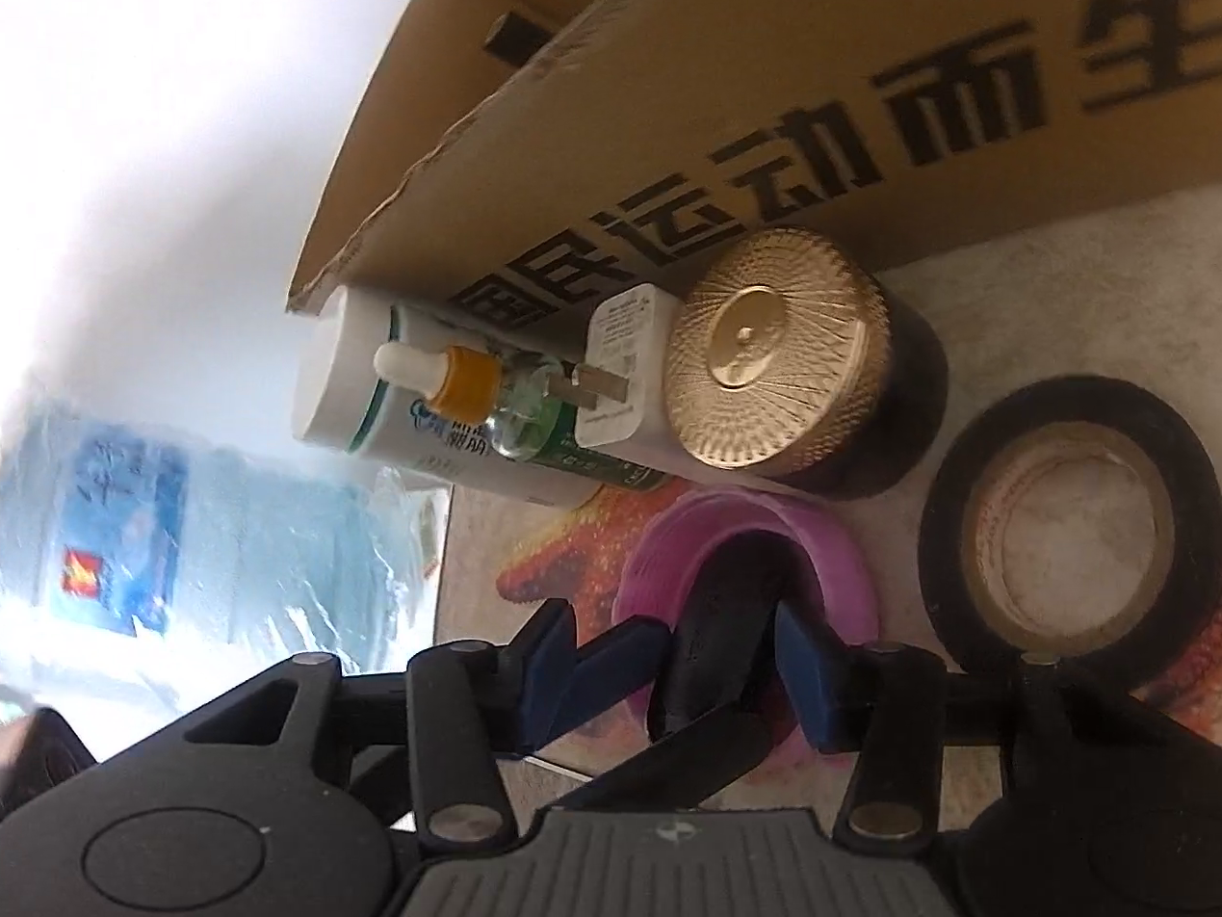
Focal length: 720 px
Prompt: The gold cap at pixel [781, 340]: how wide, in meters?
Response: About 0.054 m.

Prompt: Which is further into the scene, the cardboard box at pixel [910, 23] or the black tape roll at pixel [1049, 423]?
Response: The black tape roll.

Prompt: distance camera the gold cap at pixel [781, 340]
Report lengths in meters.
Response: About 0.145 m.

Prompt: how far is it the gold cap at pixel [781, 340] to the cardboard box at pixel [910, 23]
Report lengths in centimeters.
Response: About 6.9 cm.

